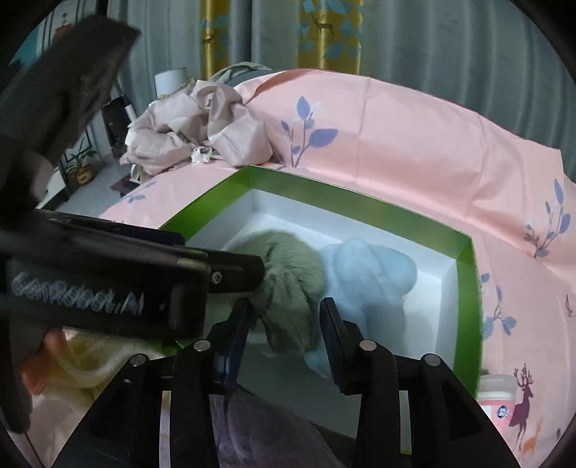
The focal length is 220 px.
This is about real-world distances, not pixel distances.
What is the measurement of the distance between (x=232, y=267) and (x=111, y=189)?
1709 mm

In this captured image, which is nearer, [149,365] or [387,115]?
[149,365]

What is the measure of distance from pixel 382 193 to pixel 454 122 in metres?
0.21

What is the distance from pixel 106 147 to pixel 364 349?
2569 mm

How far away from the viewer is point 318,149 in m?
0.40

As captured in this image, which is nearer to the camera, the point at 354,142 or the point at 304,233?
the point at 304,233

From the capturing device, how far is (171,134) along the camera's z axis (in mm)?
363

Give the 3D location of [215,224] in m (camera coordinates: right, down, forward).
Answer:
(-0.077, -0.024, 0.233)

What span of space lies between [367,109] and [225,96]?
0.26 m

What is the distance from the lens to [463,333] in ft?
0.39

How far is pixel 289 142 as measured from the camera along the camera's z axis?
0.42 meters

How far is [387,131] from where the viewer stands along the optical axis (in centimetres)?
32.2

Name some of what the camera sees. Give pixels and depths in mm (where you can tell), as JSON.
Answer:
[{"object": "box", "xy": [468, 288], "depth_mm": 140}, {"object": "pink container", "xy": [500, 396]}]

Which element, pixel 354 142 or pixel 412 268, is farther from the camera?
pixel 354 142

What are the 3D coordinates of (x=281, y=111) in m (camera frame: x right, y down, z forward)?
(-0.009, -0.268, 0.383)

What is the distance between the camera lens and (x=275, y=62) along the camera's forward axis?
0.63 metres

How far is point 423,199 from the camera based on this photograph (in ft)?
1.14

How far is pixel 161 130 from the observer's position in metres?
0.36
